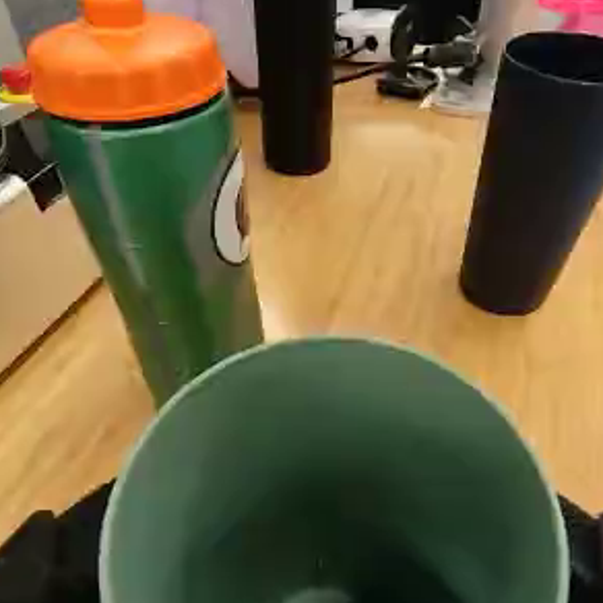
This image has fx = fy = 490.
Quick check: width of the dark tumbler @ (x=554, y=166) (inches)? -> 2.9 in
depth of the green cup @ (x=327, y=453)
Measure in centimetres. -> 15.6 cm
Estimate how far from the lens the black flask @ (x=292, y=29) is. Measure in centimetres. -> 41.5 cm
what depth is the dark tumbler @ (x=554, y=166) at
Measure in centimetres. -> 28.0 cm
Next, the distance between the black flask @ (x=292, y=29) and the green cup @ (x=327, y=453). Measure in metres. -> 0.409 m
